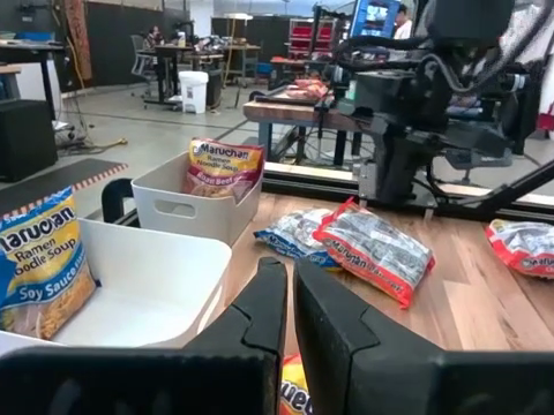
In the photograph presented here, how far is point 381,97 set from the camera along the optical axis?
1.333 feet

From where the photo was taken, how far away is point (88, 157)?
3.537 m

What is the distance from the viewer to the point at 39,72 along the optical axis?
12.728ft

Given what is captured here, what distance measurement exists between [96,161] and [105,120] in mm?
1774

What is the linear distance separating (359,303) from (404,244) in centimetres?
40.9

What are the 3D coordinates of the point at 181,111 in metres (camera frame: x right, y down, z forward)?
(-1.491, -1.504, 5.781)

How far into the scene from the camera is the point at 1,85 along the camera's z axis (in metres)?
3.397

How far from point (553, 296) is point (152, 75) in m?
6.488

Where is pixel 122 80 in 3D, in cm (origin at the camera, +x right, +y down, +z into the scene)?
(-245.6, -203.1, 583.4)

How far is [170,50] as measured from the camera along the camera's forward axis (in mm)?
5665

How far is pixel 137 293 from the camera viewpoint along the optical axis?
1.242 ft

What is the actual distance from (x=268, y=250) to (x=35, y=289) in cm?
27.7

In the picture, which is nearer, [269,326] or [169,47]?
[269,326]

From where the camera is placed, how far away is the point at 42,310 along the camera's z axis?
0.299 m

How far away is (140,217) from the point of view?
48.4 cm

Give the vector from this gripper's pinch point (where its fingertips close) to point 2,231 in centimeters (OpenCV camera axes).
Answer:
(-21.9, -0.2, 17.0)

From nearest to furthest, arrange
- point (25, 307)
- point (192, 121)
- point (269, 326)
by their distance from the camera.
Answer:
point (269, 326), point (25, 307), point (192, 121)

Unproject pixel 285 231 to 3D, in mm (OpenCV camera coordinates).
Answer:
(11, 31, 500)

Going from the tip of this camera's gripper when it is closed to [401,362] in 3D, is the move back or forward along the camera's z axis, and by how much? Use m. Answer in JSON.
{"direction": "back", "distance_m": 0.064}

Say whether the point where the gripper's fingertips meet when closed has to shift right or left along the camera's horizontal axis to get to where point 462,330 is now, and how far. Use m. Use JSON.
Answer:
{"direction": "right", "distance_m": 0.179}

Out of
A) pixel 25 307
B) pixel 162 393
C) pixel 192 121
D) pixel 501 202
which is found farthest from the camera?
pixel 192 121

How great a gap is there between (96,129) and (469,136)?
4.859 meters

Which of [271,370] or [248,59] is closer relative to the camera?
[271,370]

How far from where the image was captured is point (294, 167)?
818mm

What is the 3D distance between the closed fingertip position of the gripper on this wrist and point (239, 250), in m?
0.391

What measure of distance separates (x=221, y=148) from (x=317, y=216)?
0.617 ft

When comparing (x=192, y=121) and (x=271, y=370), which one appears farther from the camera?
(x=192, y=121)
